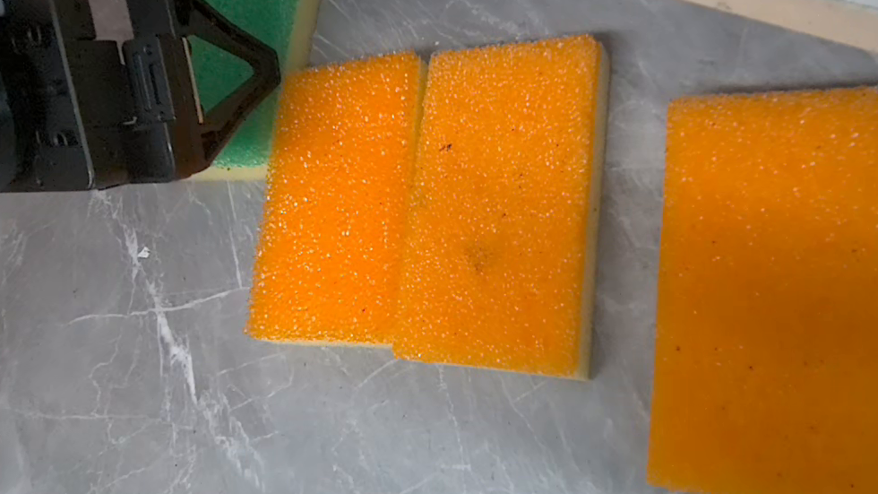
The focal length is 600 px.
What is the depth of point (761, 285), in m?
0.175
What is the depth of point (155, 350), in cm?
29.4
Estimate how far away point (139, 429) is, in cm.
28.5
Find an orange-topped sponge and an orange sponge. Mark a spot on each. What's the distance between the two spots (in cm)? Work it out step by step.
Orange-topped sponge: pixel (792, 384), depth ≈ 16.6 cm
Orange sponge: pixel (326, 280), depth ≈ 24.2 cm
Offset across the image ≈ 14.5 cm
Depth offset = 24.2 - 16.6 = 7.6 cm
Total distance = sqrt(offset across the image^2 + depth offset^2) = sqrt(14.5^2 + 7.6^2) = 16.4 cm
